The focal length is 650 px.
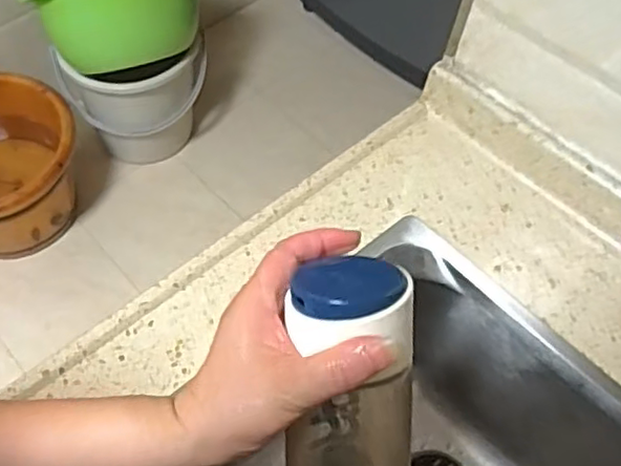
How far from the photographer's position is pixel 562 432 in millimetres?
622

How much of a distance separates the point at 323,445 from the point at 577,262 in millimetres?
290

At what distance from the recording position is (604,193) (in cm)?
57.8

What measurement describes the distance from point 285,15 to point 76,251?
1012 millimetres

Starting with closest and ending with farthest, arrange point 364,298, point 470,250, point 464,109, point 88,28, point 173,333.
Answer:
point 364,298, point 173,333, point 470,250, point 464,109, point 88,28

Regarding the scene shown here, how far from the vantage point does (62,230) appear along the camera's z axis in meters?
1.48

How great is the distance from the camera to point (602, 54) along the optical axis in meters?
0.53

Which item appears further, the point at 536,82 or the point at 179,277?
the point at 536,82

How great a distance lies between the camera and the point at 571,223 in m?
0.60

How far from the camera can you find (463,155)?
0.64 metres

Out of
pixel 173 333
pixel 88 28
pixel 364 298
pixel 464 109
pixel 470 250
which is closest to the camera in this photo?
pixel 364 298

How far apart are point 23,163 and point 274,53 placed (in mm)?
862

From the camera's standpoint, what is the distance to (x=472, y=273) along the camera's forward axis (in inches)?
21.85

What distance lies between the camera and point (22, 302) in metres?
1.43

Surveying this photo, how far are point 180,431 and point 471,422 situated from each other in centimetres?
41.6

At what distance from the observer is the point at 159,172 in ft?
5.38

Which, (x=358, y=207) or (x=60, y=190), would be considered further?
(x=60, y=190)

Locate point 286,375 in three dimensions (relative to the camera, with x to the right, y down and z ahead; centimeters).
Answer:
(-1.2, 6.8, 30.7)

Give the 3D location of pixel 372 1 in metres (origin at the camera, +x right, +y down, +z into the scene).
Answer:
(0.170, -0.678, 2.038)

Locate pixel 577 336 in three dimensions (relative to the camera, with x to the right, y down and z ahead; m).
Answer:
(0.203, 0.082, 0.536)

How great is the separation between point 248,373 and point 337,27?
1.91 metres

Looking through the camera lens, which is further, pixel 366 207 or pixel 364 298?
pixel 366 207
